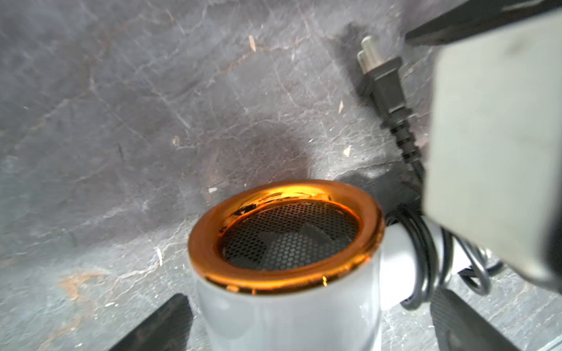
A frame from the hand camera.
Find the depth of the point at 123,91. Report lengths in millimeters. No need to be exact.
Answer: Somewhere near 110 mm.
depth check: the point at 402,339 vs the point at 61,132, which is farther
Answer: It would be the point at 402,339.
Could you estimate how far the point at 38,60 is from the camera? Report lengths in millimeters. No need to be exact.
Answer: Estimated at 103 mm.
